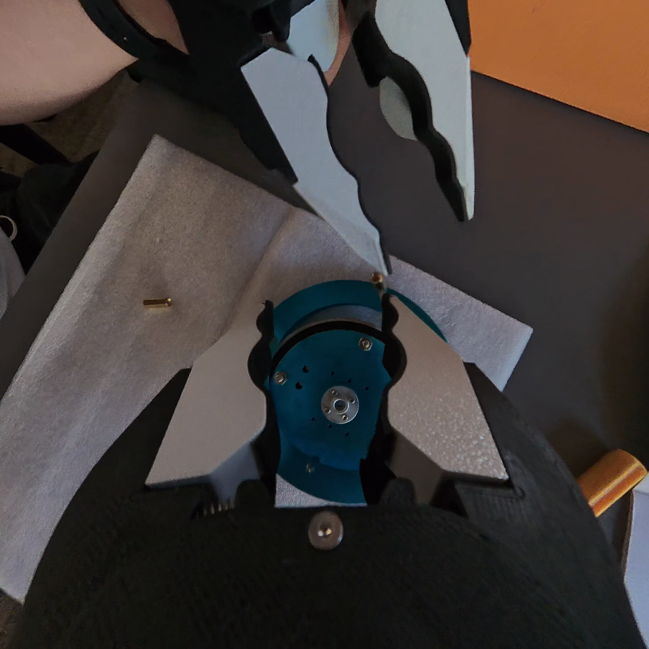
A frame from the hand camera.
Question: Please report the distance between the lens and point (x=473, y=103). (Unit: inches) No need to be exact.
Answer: 8

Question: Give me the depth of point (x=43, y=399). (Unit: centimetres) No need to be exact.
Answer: 20

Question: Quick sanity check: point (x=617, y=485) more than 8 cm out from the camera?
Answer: Yes

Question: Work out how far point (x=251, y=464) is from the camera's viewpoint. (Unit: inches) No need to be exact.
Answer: 3

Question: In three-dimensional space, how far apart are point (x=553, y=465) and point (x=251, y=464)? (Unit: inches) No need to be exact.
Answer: 3

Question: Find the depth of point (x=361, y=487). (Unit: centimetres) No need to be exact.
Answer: 15

